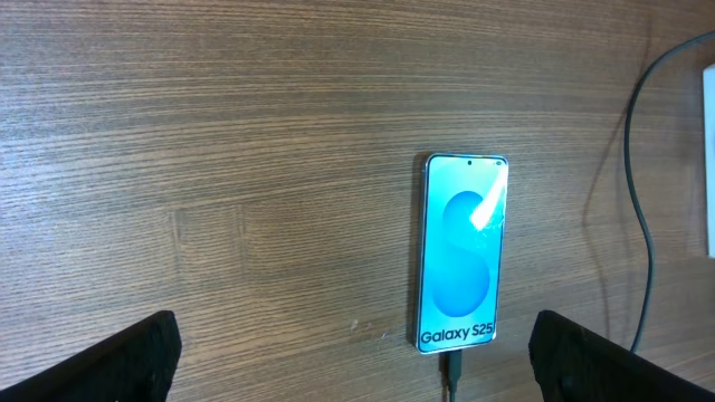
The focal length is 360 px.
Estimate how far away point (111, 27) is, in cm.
18.5
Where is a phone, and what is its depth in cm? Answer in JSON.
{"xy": [465, 178], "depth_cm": 25.9}
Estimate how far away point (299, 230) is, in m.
0.230
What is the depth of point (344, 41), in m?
0.229
